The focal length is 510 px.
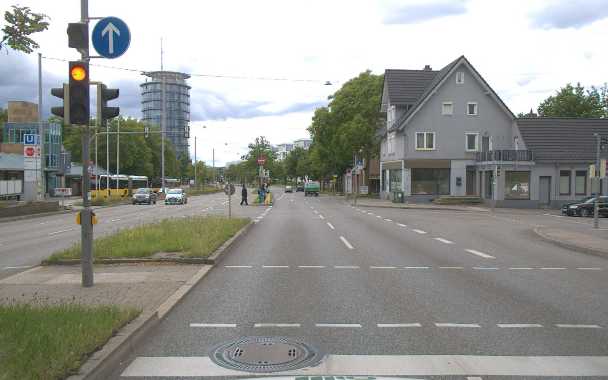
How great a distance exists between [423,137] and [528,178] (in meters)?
8.98

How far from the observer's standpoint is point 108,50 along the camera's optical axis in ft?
24.7

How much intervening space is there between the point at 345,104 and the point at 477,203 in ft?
77.2

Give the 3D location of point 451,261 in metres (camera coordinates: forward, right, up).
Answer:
(10.84, 3.02, -1.50)

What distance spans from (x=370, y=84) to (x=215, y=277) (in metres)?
54.8

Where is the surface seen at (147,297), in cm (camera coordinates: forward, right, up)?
(684, -216, -141)

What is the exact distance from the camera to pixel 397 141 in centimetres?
4671

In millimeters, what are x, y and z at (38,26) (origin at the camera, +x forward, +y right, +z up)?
(3526, -1866, 1055)

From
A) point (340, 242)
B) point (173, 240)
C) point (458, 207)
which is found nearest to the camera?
point (173, 240)

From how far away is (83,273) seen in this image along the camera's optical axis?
28.9 ft

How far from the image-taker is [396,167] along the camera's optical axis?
46821 millimetres

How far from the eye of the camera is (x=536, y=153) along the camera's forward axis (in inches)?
1593

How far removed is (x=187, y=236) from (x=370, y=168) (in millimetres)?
63603

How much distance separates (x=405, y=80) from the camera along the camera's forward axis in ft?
158

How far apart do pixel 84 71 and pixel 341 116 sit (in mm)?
54028

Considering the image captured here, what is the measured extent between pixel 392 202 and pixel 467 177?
6.99 m

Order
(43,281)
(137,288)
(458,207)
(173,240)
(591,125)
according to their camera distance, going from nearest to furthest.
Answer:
1. (137,288)
2. (43,281)
3. (173,240)
4. (458,207)
5. (591,125)

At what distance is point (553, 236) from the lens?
15.9 m

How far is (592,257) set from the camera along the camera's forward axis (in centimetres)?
1199

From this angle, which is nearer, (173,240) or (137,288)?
(137,288)

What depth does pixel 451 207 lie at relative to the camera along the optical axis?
36.6 metres

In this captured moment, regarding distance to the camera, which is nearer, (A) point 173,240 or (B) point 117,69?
(B) point 117,69

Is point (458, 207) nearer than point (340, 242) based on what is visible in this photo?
No
